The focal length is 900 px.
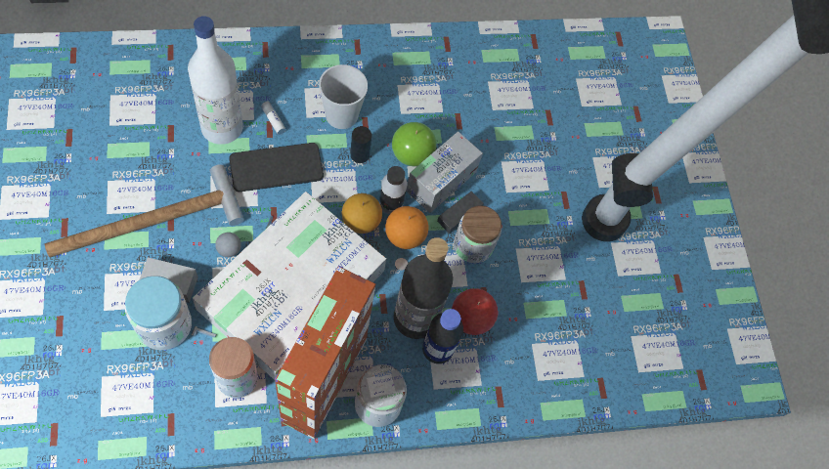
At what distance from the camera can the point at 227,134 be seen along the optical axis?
1.612 meters

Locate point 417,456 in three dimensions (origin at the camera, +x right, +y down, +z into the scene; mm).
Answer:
(8, 550, 2234)

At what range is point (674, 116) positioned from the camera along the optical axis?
176.3 cm

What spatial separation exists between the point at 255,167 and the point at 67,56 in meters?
0.423

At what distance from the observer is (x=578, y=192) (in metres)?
1.671

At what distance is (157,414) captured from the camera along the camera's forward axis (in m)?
1.429

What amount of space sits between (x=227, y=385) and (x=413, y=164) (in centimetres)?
51.5

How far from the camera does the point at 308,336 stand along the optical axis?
123.4cm

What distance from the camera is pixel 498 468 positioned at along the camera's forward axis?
2242mm

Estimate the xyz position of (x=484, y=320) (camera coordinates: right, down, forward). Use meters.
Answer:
(0.115, 0.142, 1.483)

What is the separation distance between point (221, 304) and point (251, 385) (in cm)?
13.9

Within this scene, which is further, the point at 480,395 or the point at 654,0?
the point at 654,0

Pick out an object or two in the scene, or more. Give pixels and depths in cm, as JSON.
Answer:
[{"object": "box", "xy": [325, 352], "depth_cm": 122.7}]

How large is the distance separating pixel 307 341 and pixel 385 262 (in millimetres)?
330

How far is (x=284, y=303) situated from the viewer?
1466mm

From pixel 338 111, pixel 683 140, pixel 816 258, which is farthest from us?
pixel 816 258

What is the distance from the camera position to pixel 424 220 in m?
1.552

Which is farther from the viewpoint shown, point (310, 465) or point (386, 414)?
point (310, 465)
